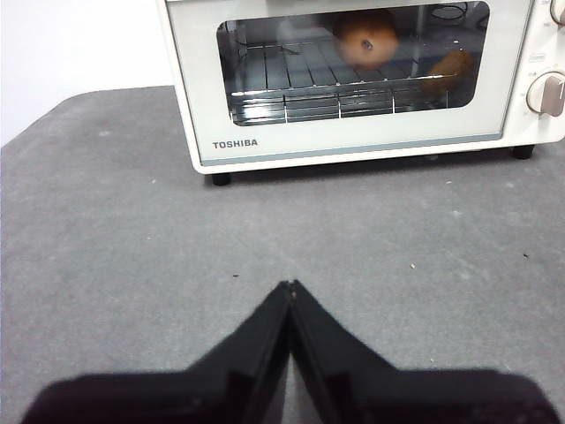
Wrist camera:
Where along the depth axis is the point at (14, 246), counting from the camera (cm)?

35.4

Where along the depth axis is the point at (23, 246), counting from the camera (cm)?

35.4

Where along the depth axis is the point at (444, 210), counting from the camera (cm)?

34.9

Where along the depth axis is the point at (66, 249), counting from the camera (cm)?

34.5

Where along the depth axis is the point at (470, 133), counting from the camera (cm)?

38.4

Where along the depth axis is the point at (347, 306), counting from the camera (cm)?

26.8

